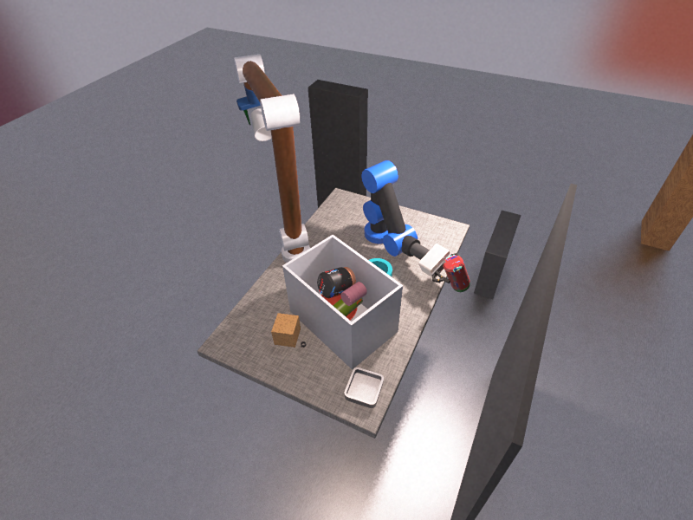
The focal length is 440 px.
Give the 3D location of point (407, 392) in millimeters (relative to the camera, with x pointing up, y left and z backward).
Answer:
(-676, -313, -2243)

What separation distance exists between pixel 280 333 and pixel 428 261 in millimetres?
538

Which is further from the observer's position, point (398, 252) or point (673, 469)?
point (673, 469)

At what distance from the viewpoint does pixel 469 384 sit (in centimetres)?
226.7

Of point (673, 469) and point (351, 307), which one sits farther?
point (673, 469)

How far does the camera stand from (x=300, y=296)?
51.96 inches

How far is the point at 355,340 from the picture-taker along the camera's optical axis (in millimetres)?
1208

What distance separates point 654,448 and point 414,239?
1.586 meters

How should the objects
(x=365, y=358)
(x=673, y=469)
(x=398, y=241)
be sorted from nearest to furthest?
1. (x=365, y=358)
2. (x=398, y=241)
3. (x=673, y=469)

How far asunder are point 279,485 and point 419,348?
0.993 meters

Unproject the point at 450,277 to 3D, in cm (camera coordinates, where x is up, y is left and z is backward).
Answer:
(-5.6, -32.9, -139.3)

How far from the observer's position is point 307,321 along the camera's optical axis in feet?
4.512

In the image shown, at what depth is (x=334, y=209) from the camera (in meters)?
1.838

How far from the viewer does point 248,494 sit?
191.6 centimetres

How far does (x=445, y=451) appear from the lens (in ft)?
6.661

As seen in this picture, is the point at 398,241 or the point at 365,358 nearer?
the point at 365,358

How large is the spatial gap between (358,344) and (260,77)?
84.6cm

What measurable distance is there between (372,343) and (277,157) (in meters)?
0.612

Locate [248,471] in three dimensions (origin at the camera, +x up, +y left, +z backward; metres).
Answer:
(-0.956, 0.446, -1.985)

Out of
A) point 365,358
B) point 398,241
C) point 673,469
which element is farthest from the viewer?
point 673,469

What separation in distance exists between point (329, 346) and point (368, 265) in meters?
0.276

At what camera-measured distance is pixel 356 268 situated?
54.07 inches

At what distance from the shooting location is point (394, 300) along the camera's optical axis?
4.099 feet
